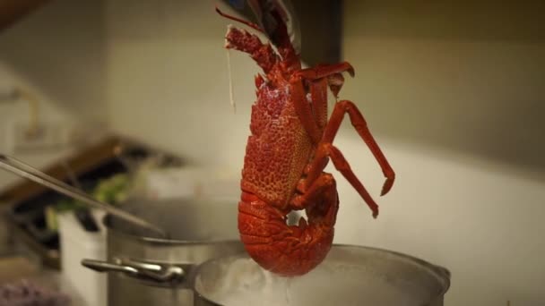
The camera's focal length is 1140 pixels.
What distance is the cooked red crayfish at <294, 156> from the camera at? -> 42.2 in
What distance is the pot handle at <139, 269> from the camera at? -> 50.2 in
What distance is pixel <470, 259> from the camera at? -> 54.1 in
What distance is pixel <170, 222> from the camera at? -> 63.2 in
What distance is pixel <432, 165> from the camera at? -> 56.3 in
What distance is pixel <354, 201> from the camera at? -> 60.8 in
